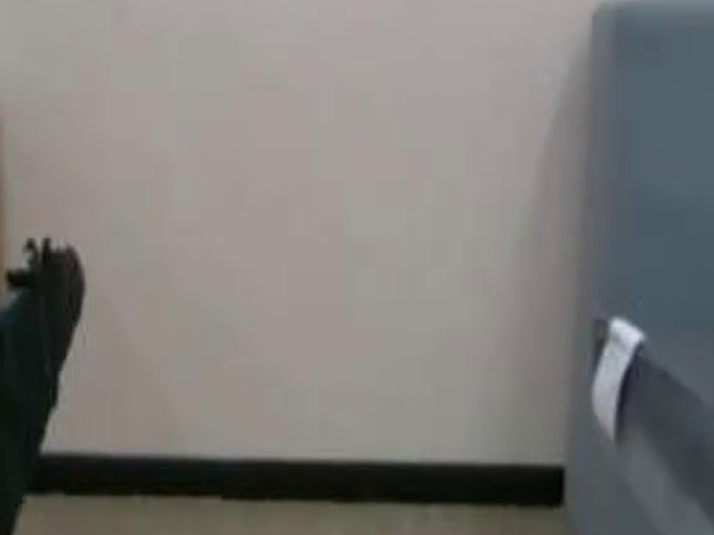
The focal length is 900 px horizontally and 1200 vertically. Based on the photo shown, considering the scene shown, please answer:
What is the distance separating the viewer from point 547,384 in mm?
1327

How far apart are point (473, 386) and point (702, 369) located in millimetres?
502

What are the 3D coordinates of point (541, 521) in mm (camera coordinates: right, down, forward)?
(275, 282, 1316)

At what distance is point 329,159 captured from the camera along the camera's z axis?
127.6 cm

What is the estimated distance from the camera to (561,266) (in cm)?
130.5

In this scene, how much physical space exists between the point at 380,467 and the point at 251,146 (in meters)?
0.40

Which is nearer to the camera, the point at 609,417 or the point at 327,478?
the point at 609,417

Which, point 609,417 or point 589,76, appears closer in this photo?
point 609,417

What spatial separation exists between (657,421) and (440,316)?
493 millimetres

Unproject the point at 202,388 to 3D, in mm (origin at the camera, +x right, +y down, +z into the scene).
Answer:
(-224, 132, 1310)

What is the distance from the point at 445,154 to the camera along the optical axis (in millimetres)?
1279

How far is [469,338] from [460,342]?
1.4cm

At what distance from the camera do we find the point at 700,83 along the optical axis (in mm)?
1120

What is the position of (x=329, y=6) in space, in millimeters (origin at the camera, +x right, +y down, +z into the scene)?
(-37, -272, 1250)

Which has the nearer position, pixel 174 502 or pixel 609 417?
pixel 609 417

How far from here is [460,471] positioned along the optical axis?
4.391 feet

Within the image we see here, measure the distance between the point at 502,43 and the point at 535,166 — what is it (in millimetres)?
140

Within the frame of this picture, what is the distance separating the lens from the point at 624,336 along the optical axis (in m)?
0.96

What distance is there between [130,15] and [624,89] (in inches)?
26.28

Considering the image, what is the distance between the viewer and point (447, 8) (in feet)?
4.12

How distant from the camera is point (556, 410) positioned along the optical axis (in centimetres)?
133.3
